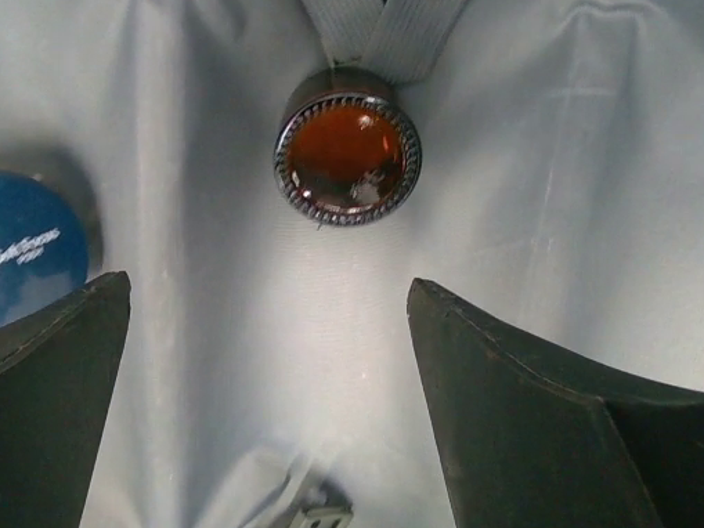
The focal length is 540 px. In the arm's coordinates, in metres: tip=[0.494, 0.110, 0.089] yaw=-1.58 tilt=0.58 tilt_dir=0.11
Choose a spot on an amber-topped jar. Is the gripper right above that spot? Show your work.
Amber-topped jar: at (349, 147)
Going straight down, the gripper lands at: (280, 214)
Offset right in the picture ≈ 0.023 m
Offset up in the picture ≈ 0.030 m
Picture right, in the arm's axes = (cos(yaw), sin(yaw)) = (cos(-1.58), sin(-1.58)) = (-0.009, -1.000)
Picture up, in the arm's axes = (-sin(yaw), cos(yaw)) = (1.000, -0.009)
Move = offset right × picture right + offset up × picture up = 0.023 × (-0.009, -1.000) + 0.030 × (1.000, -0.009) = (0.030, -0.023) m
Target = tip + move = (0.494, 0.110) + (0.030, -0.023) = (0.524, 0.087) m
Distance to move = √(0.030² + (-0.023)²) = 0.038 m
Lined up (within 0.02 m)? 0.038 ≥ 0.02, so no
